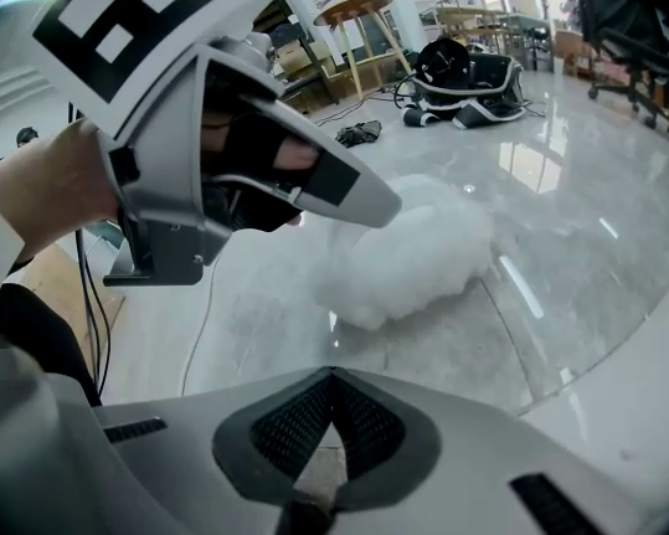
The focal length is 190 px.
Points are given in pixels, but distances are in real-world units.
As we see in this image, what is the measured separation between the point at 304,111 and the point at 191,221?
8.200ft

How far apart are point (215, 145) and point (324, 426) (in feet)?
0.481

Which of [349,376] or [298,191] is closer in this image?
[349,376]

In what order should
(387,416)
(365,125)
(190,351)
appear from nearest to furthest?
(387,416), (190,351), (365,125)

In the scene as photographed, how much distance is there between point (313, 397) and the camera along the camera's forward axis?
65 mm

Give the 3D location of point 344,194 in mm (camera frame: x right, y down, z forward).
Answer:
(6, -42, 105)

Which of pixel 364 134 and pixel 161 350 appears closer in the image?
pixel 161 350

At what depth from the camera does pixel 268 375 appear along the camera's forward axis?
0.174 metres

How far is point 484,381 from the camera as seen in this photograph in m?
0.105

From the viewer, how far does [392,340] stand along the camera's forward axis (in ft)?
0.503

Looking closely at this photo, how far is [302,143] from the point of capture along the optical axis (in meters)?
0.084

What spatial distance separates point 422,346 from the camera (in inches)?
5.53

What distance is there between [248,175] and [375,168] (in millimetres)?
326

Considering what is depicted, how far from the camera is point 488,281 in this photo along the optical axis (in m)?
0.148

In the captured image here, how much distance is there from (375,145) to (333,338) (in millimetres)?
465

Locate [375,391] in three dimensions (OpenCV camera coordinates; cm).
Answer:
(1.5, 4.6, 6.0)

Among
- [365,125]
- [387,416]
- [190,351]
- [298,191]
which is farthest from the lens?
[365,125]

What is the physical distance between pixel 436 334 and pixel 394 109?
864 mm

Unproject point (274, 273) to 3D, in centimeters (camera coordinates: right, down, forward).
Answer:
(-8.8, 0.9, 27.0)

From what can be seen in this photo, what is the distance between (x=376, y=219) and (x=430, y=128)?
47.6 cm

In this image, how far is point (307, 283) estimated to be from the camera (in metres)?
0.232

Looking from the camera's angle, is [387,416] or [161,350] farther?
[161,350]

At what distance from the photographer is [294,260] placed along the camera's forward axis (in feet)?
0.886
